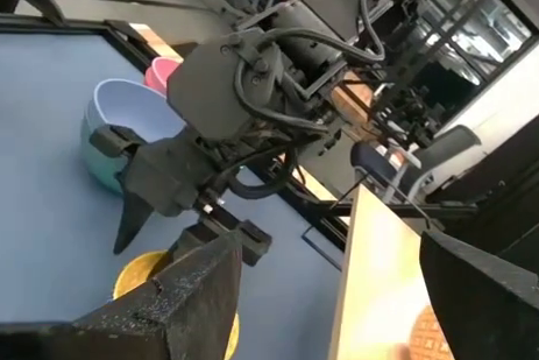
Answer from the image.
### how far r the fingers from the blue-rimmed bowl at (x=127, y=105)
Write numbers in words.
Forty-five centimetres.

